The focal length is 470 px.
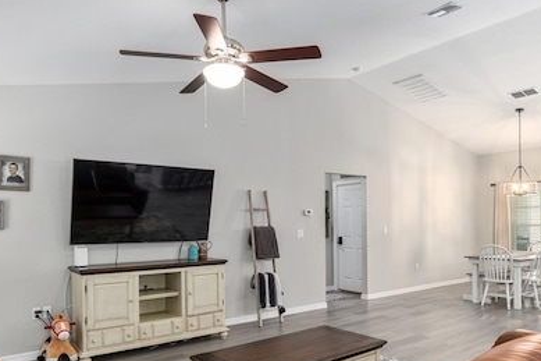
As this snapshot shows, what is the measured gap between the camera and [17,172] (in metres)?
4.27

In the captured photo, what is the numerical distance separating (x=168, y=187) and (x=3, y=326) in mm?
2012

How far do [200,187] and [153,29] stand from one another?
6.72 ft

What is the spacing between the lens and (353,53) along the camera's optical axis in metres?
5.38

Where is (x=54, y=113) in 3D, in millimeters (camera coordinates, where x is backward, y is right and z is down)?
(-4515, -2020, -613)

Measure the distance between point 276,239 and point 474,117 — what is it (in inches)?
161

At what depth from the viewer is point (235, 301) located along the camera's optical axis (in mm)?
5610

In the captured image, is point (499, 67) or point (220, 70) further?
point (499, 67)

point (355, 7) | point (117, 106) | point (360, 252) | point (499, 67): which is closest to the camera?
point (355, 7)

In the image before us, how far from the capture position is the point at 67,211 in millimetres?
4520

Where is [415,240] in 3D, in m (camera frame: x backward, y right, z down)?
(-8.03, 2.47, 1.03)

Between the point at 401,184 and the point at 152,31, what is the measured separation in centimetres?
531

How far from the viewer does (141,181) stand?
4.84 m

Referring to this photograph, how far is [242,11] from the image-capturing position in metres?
3.68

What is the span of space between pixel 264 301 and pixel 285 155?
1910mm

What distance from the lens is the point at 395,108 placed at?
25.5 ft

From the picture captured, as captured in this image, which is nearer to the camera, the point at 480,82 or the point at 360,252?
the point at 480,82

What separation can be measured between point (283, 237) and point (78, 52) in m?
3.38

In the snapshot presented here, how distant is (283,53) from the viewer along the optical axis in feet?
10.6

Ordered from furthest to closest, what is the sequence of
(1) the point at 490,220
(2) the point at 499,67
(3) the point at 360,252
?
1. (1) the point at 490,220
2. (3) the point at 360,252
3. (2) the point at 499,67

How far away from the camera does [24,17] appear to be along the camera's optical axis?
3008 millimetres

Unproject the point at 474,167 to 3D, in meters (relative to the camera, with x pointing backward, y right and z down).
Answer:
(-9.60, 4.11, -0.23)

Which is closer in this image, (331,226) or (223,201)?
(223,201)
